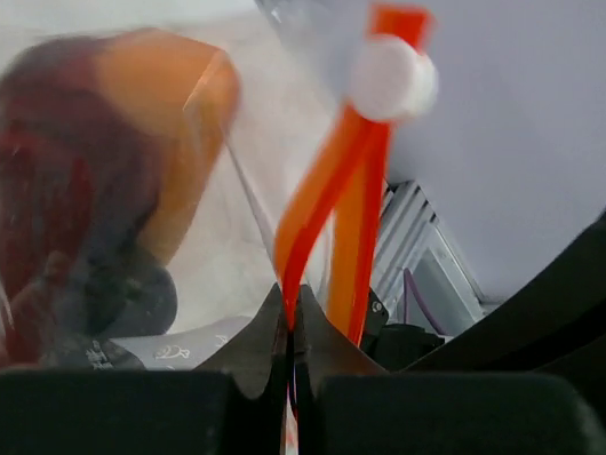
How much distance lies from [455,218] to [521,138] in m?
0.190

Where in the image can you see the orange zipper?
(327,199)

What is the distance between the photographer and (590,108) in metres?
0.513

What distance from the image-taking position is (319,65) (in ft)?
2.009

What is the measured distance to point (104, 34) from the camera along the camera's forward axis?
42.0 cm

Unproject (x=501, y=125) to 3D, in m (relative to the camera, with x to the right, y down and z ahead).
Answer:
(0.260, -0.134, 0.585)

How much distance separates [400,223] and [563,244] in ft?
0.798

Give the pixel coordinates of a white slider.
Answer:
(390,79)

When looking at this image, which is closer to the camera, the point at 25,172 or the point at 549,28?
the point at 25,172

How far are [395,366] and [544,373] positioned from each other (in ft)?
1.193

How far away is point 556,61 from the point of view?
1.634 feet

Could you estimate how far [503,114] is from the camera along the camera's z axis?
22.58 inches

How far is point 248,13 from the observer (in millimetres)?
541

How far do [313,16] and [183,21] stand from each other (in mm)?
201

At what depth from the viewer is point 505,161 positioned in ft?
2.029

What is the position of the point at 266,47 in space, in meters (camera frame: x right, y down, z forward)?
(-0.045, -0.223, 0.552)

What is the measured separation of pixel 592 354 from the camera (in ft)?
0.357

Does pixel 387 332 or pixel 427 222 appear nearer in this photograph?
pixel 387 332
